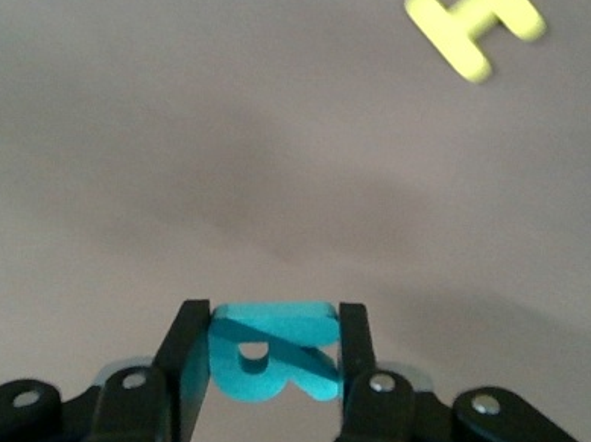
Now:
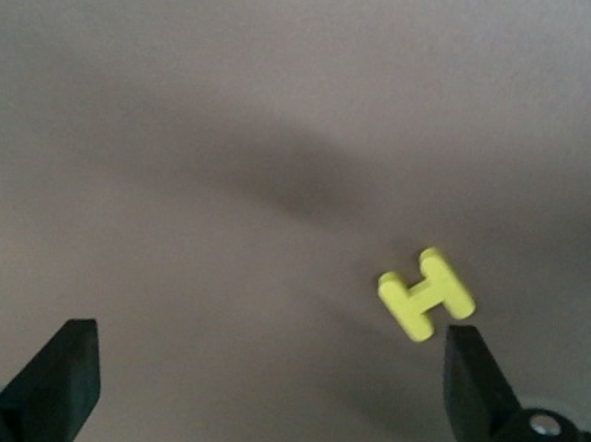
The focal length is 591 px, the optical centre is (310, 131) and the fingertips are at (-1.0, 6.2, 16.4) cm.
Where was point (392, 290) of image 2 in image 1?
[427, 9]
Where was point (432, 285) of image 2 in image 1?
out of view
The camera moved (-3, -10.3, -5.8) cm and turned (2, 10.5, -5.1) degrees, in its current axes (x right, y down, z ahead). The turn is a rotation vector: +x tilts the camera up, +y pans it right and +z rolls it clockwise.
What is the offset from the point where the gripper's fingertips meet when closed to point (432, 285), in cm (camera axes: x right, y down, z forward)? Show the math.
In image 1: out of view, so can't triangulate
Depth: about 24.2 cm
Right of the camera = (x - centre x) * depth / focal length = (432 - 310) * 24.2 / 591 = 5.0 cm
Down from the camera = (y - centre y) * depth / focal length = (285 - 131) * 24.2 / 591 = 6.3 cm
From the fingertips = (right, down, depth) - fingertips = (5.0, 6.3, 24.2) - (-1.0, 6.2, 16.4) = (6.0, 0.1, 7.8) cm
Between the fingers? no
